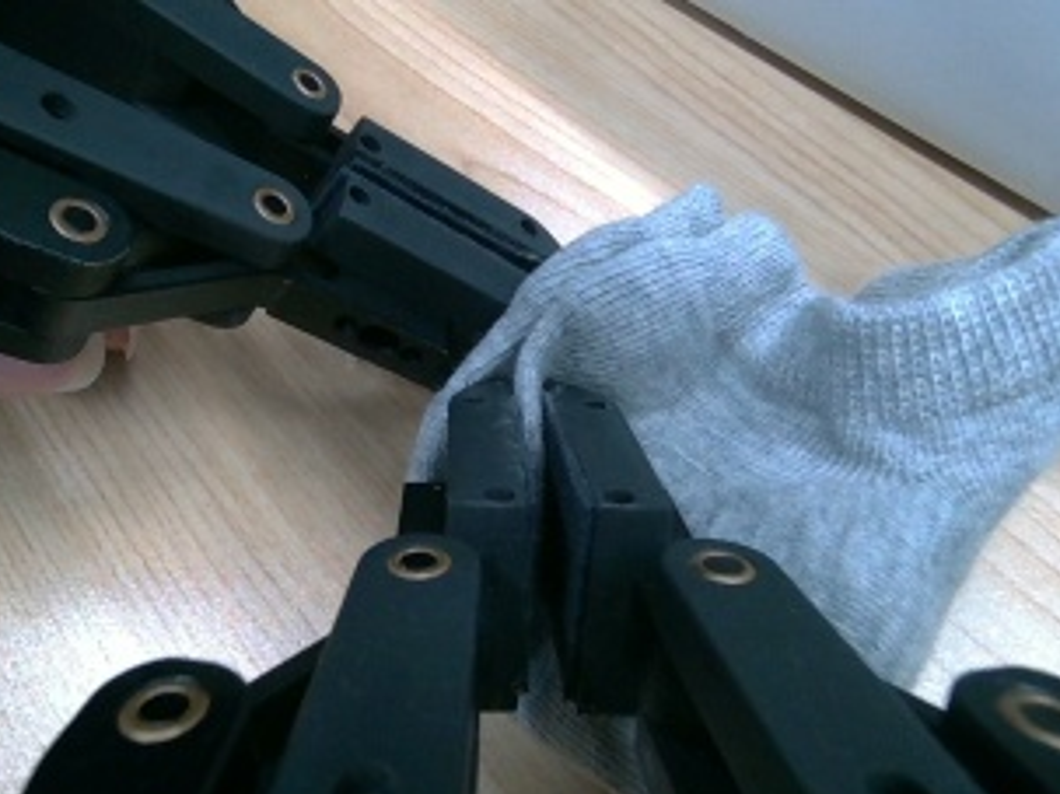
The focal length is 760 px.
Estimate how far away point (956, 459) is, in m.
0.078
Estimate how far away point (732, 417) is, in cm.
9.1
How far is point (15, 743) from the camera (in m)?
0.109
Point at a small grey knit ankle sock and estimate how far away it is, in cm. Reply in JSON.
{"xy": [792, 376], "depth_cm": 8.7}
